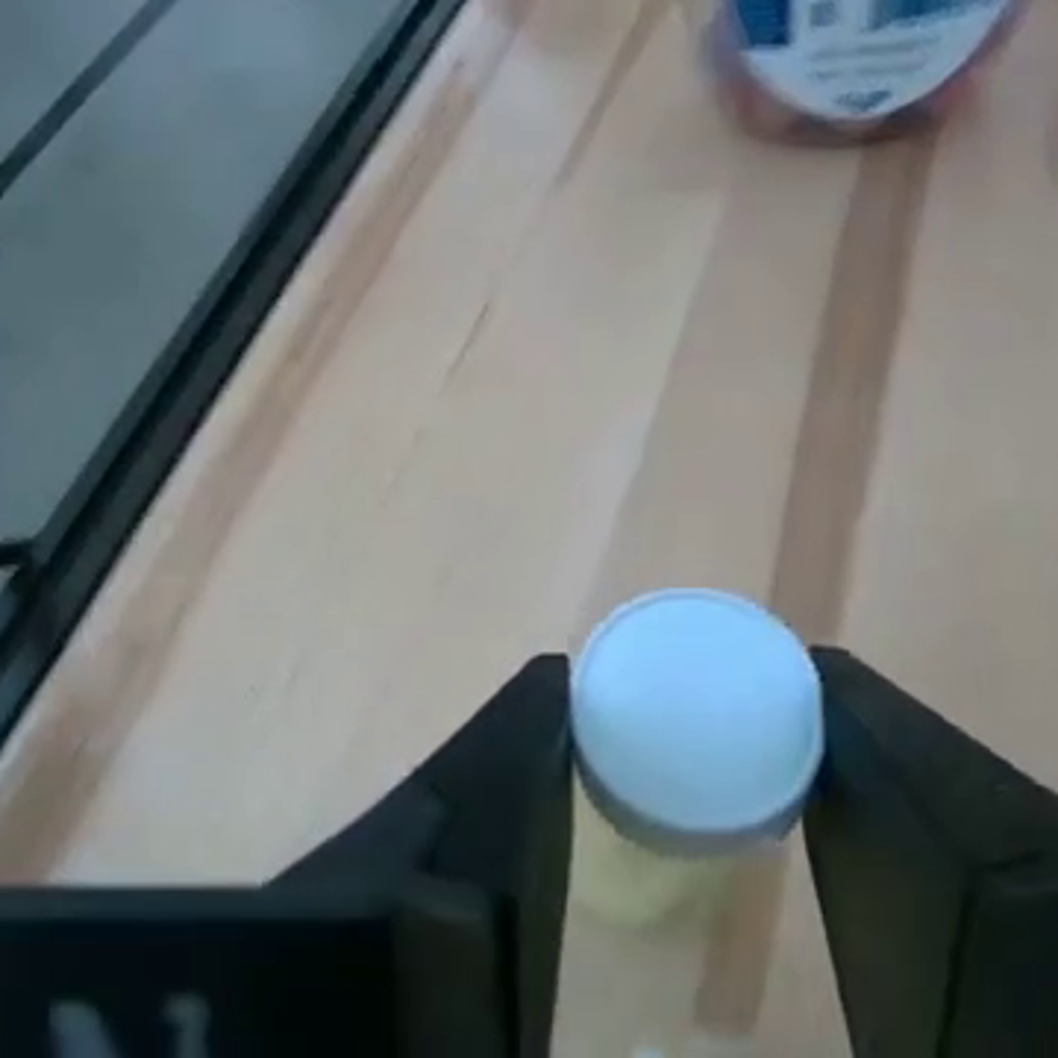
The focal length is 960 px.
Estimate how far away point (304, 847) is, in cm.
15.8
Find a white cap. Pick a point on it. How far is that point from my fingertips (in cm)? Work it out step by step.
Where the fingertips would meet: pixel (671, 700), depth: about 10.9 cm
White cap: pixel (695, 671), depth: about 9.6 cm
Forward = object depth - fingertip depth = 9.6 - 10.9 = -1.3 cm
Right of the fingertips: about 0.1 cm
Down from the fingertips: about -0.5 cm
Distance = sqrt(forward^2 + right^2 + down^2) = sqrt((-1.3)^2 + 0.1^2 + (-0.5)^2) = 1.4 cm
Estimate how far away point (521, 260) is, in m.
0.222
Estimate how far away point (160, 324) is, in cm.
143.5
